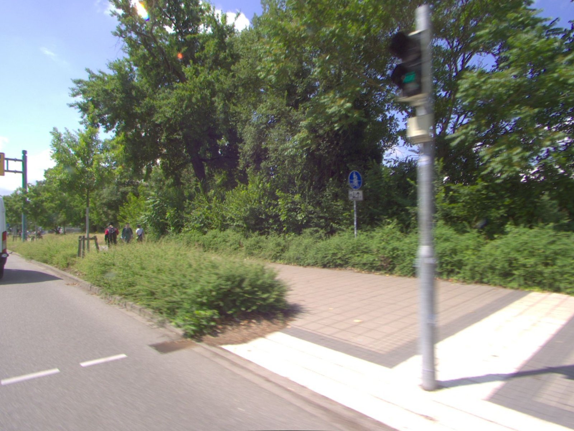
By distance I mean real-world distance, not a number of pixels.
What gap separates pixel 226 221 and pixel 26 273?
9.37m

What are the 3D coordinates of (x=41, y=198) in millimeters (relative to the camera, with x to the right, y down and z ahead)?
(-15831, -1074, 22808)

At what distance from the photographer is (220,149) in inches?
1102

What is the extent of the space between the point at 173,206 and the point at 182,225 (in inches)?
54.5

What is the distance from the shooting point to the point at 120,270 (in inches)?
292

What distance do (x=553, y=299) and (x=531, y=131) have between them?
3.78 metres

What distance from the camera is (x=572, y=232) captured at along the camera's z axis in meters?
8.10

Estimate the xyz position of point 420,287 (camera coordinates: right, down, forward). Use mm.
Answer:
(3000, 1548, 7852)

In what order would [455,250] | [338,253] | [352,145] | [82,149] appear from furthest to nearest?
[352,145] → [82,149] → [338,253] → [455,250]

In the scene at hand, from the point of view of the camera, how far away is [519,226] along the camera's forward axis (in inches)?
360

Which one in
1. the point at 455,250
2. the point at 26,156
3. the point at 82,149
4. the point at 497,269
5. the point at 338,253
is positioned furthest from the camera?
the point at 26,156

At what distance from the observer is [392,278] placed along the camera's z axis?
911 centimetres

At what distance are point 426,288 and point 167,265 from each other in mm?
5450

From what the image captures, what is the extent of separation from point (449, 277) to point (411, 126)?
21.3 ft

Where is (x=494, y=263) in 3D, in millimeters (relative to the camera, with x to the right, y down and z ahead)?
(4624, 1039, 7837)

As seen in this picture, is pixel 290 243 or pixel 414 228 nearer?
pixel 414 228

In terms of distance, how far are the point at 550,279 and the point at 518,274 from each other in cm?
55

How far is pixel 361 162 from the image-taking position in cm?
1510

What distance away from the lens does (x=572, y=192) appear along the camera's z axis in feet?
26.5

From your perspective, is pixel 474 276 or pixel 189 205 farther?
pixel 189 205

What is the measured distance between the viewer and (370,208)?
12.9 m

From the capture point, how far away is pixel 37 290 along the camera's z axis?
8.62m

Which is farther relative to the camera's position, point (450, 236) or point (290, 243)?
point (290, 243)
